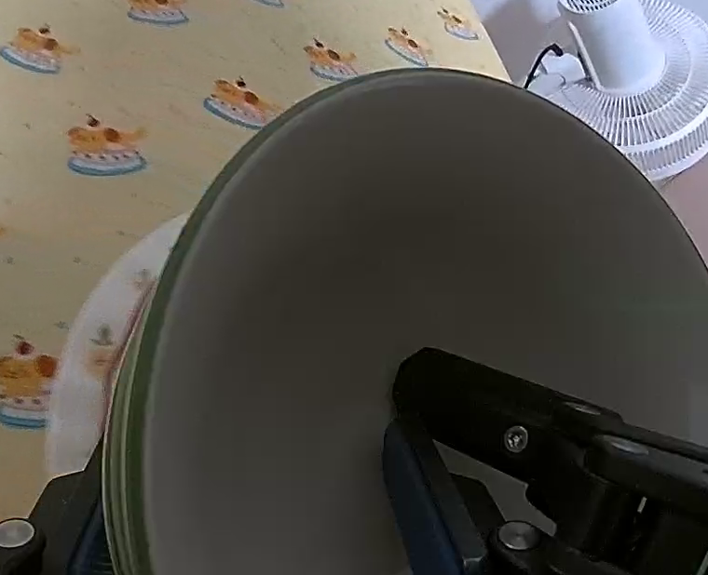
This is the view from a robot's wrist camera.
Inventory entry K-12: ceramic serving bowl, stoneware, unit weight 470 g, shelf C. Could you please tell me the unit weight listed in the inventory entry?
The listed unit weight is 470 g.

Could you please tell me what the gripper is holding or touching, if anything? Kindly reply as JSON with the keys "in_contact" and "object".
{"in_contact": true, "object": "round, bowl-like dish with a pale grey inside and a green rim"}

Estimate depth: the plate at (103,358).
16.5 cm

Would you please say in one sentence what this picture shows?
A black gripper is at a round, green-rimmed dish above a yellow patterned tablecloth, with a white fan in the background.

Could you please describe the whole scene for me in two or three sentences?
A large round dish with a pale grey inside and a green rim fills much of the view, with black gripper fingers at its lower part. Behind it is a yellow tablecloth printed with orange and white dessert-like pictures on blue-edged plates, and a white round item with small plant pictures is partly visible at the left. A white fan with a black cable is in the top right corner.

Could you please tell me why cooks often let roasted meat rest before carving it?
Resting helps the meat keep more of its juices when it is cut.

